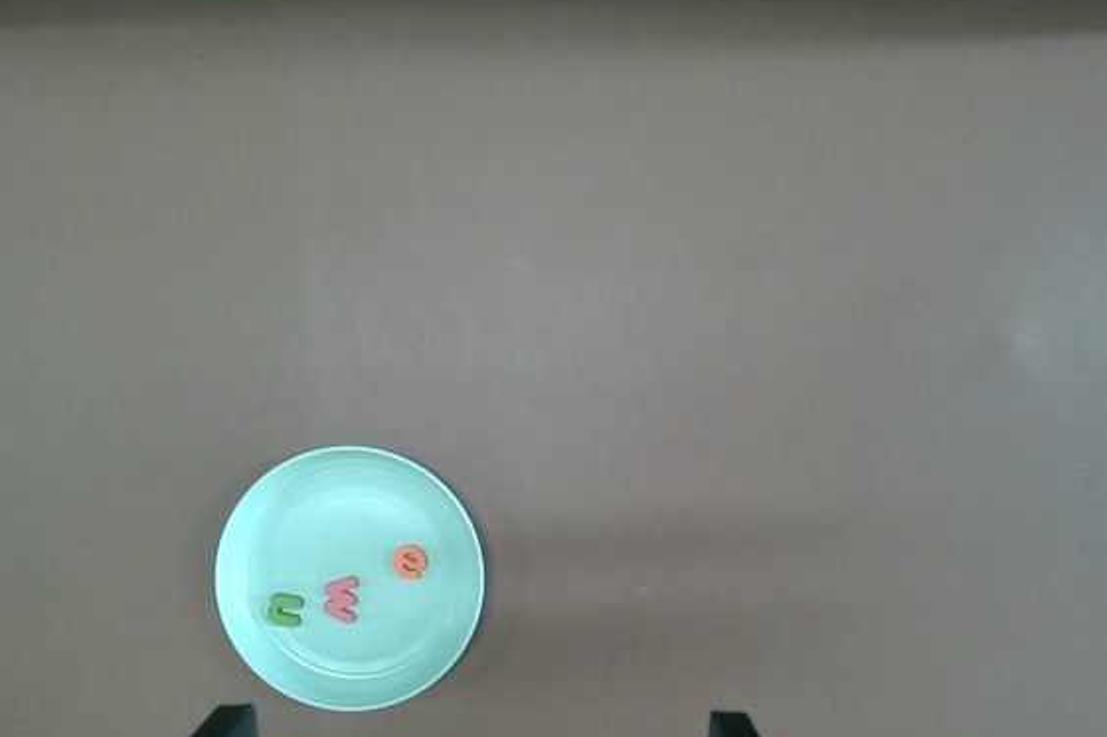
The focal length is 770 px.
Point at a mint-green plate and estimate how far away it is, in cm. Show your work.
Pixel: (344, 617)
Opposite edges: (216, 578), (483, 578)
Size in pixels = 483 − 216 = 267 px
Physical size ≈ 19.7 cm
Distance from the camera = focal length × physical size / size in pixels = 770 × 19.7 / 267 = 56.8 cm
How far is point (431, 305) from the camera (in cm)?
58.2
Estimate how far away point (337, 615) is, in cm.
58.3
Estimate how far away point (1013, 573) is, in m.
0.593
